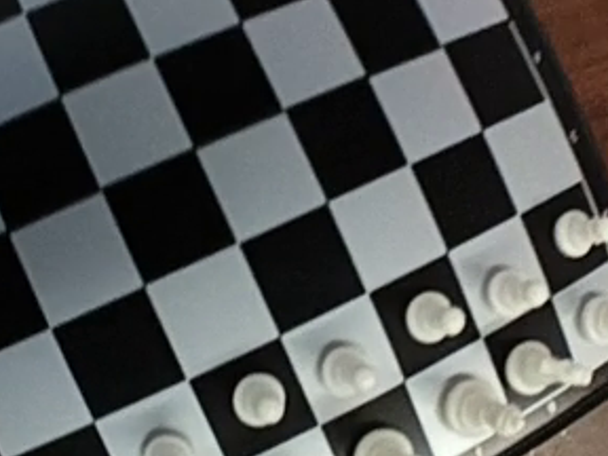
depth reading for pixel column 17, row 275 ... 7.9 inches.
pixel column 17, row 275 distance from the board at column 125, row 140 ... 2.1 inches.
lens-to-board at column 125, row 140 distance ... 8.4 inches.
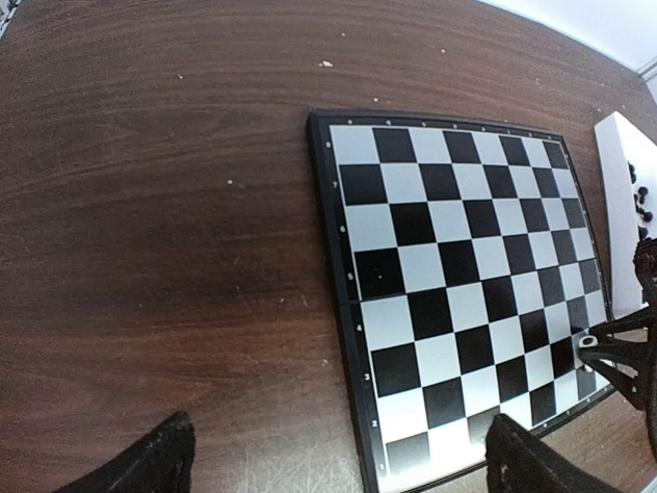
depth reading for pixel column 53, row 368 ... 7.1 inches.
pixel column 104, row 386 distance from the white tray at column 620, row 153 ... 22.0 inches.
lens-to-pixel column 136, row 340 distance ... 7.9 inches.
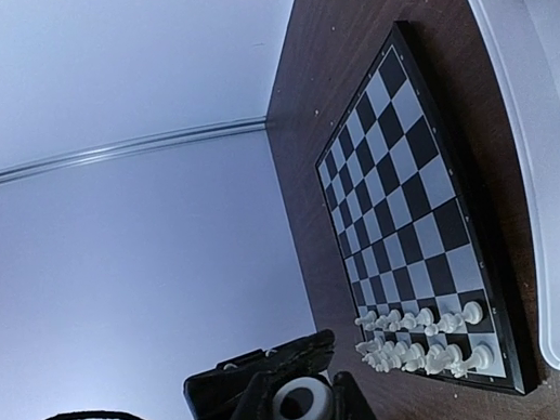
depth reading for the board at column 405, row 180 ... 11.2 inches.
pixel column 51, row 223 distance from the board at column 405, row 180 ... 33.6 inches.
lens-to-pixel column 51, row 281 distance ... 30.3 inches.
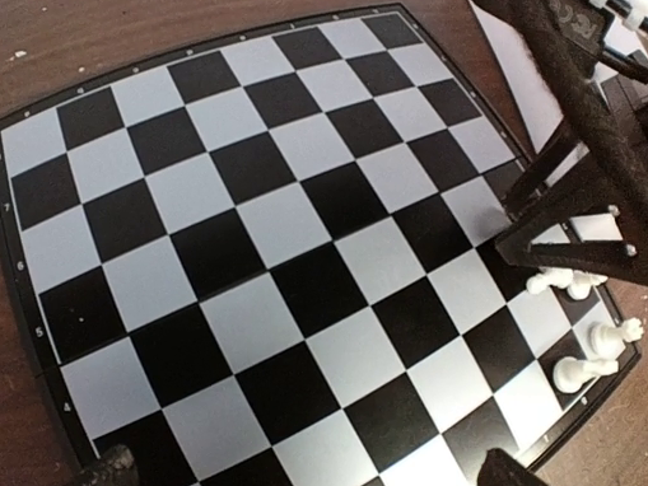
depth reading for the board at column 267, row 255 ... 7.0 inches.
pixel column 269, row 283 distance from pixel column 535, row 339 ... 5.1 inches.
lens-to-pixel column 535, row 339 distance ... 7.5 inches.
